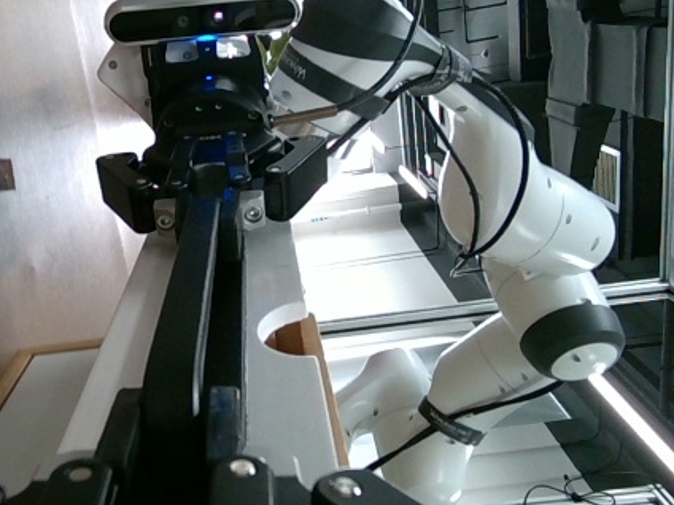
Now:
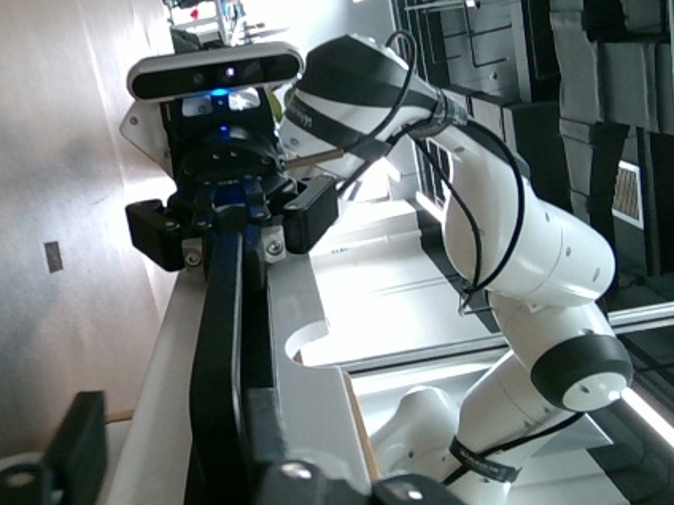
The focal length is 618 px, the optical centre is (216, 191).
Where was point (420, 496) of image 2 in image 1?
on the gripper
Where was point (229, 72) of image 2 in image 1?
moved
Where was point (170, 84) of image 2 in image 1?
moved
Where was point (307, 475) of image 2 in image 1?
on the gripper
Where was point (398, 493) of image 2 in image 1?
on the gripper
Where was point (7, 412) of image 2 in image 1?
out of view
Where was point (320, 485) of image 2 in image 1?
on the gripper
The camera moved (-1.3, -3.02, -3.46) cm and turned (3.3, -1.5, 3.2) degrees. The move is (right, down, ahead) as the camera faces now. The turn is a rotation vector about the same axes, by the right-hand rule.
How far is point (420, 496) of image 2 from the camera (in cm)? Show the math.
Match in image 1: it moves with the camera, so can't triangulate
Depth ≈ 10.6 cm
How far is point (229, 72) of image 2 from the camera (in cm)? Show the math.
Match in image 1: it moved, so can't triangulate
Depth ≈ 32.2 cm
